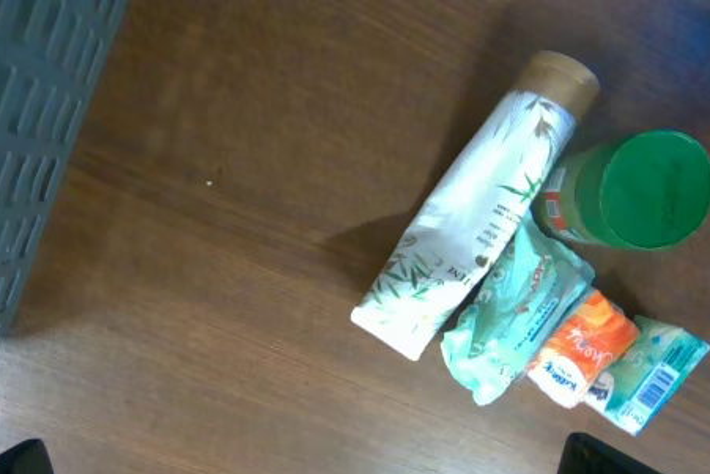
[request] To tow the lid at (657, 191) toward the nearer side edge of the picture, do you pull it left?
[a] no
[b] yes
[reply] a
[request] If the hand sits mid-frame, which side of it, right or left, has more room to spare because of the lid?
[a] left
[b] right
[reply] a
